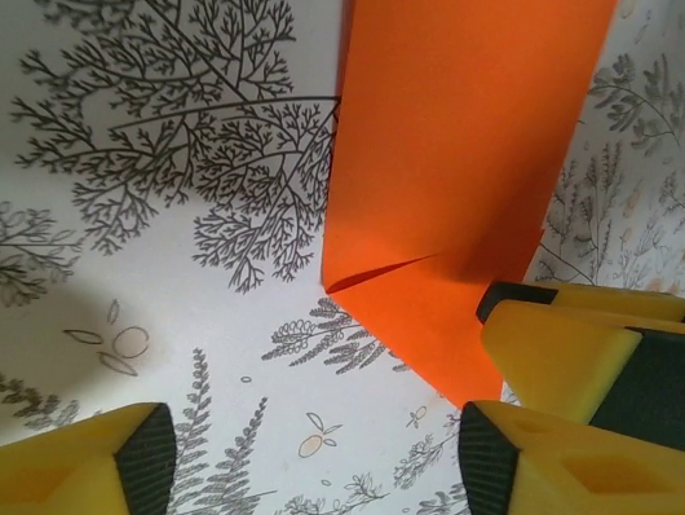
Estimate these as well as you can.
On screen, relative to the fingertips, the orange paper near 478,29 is higher.
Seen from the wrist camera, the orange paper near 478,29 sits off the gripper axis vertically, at 6 centimeters up.
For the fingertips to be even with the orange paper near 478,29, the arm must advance 7 centimeters.
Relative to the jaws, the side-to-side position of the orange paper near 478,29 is 4 centimeters to the right.
